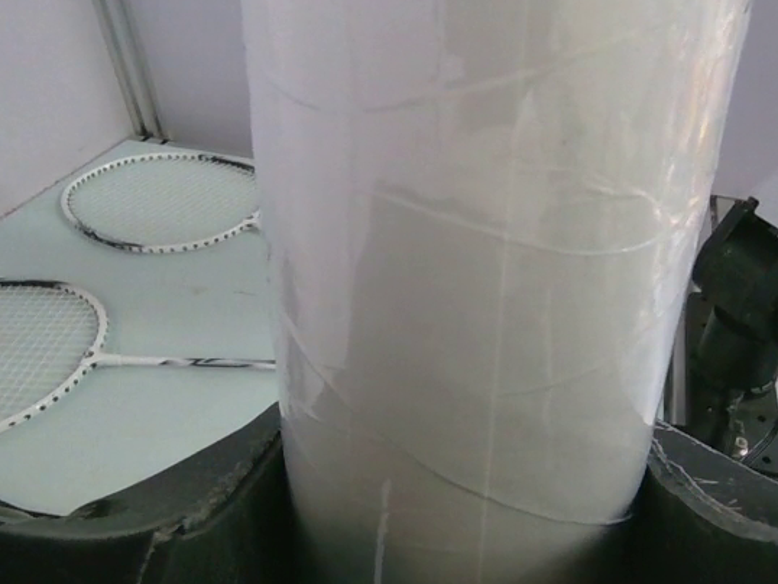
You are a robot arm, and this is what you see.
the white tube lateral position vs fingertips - right: 0.004 metres
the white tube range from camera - 0.054 metres
